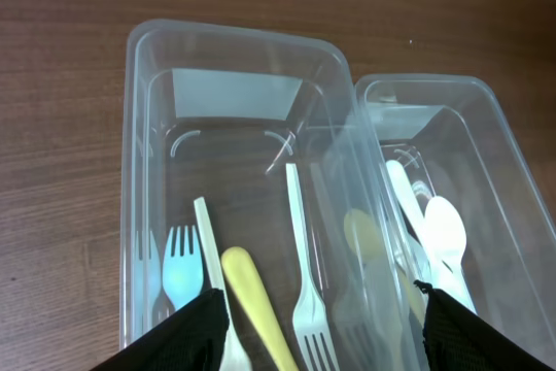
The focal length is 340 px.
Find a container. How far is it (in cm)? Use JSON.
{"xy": [433, 112], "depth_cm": 30.0}
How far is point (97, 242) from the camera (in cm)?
22.4
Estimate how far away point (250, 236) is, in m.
0.26
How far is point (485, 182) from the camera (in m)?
0.29
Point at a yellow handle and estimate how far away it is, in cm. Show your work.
Position in the image: (239, 268)
Edges: (248, 316), (270, 305)
Size in pixels = sqrt((270 - 248)^2 + (316 - 305)^2) = 25 px
Physical size ≈ 1.7 cm
Depth = focal length * physical size / size in pixels = 340 * 1.7 / 25 = 23.1 cm
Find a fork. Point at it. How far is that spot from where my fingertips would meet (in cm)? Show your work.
Where the fingertips would meet: at (324, 304), depth ≈ 9.5 cm
Fork: at (181, 261), depth ≈ 23.4 cm
Forward = object depth - fingertip depth = 23.4 - 9.5 = 13.9 cm
Right of the fingertips ≈ -10.2 cm
Down from the fingertips ≈ 1.9 cm
Straight-line distance = sqrt(forward^2 + right^2 + down^2) = sqrt(13.9^2 + (-10.2)^2 + 1.9^2) = 17.3 cm
